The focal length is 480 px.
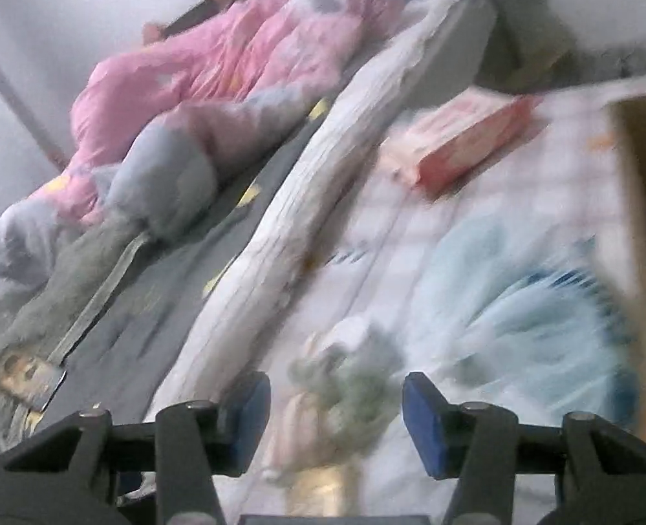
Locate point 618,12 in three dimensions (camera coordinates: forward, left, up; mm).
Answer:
(1442, -1144, 991)

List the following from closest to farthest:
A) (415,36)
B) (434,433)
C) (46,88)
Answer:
(434,433)
(415,36)
(46,88)

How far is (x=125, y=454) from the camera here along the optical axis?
0.268 feet

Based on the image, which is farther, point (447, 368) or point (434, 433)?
point (447, 368)

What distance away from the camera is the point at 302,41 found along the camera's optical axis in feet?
3.532

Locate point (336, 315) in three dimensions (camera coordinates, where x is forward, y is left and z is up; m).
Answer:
(0.501, -0.014, -0.055)

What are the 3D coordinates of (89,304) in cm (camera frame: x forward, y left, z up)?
(72.8, 38.4, -6.6)

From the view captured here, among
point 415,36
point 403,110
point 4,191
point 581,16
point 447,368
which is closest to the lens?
point 447,368

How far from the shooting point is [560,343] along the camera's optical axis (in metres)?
0.217

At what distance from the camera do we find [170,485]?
6.4 cm

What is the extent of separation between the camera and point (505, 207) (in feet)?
1.603

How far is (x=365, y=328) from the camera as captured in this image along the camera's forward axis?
34.2cm

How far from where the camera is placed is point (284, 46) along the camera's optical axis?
1.104 metres

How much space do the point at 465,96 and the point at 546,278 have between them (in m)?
0.440

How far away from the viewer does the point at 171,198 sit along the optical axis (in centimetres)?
77.6

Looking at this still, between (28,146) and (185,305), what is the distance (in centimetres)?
275.1

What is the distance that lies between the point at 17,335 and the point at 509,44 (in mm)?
1980

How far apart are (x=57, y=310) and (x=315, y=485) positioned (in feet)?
1.962

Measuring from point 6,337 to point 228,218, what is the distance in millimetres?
448

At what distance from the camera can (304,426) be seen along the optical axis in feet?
1.178

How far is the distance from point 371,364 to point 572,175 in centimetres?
32.0

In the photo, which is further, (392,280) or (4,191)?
(4,191)

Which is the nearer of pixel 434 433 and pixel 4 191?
pixel 434 433
